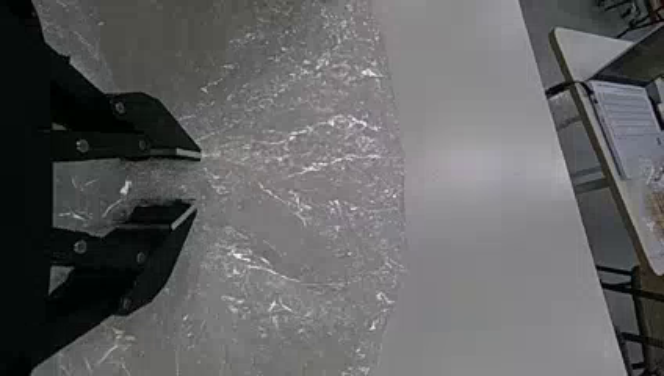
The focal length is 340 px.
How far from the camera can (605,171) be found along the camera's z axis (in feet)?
2.497

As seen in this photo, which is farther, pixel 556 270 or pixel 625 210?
pixel 625 210

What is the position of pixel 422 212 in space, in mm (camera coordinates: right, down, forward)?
(64, 20, 258)

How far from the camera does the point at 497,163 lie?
327 millimetres

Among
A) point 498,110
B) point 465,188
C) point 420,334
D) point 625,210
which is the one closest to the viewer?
point 420,334

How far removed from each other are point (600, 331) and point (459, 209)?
0.711 feet

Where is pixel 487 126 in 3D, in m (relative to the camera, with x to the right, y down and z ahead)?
(0.149, -0.060, 0.336)

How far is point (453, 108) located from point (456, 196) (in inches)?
3.42

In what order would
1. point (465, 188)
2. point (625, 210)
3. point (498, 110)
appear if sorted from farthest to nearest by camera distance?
point (625, 210) → point (498, 110) → point (465, 188)

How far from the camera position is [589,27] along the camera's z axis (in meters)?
3.087

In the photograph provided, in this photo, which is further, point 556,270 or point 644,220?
point 644,220

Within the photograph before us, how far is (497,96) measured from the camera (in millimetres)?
360

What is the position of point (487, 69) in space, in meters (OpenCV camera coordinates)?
(0.163, -0.126, 0.366)

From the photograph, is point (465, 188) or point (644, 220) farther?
point (644, 220)

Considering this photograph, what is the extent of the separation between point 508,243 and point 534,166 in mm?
109

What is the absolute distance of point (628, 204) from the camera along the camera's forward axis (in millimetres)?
745

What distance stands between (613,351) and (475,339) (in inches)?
8.11

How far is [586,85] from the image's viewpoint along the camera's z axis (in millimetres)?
774

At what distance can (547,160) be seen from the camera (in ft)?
1.239

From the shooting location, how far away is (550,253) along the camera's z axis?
33.3cm

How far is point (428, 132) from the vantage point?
287mm

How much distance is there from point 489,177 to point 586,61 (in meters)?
0.772

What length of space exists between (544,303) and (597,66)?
845 millimetres
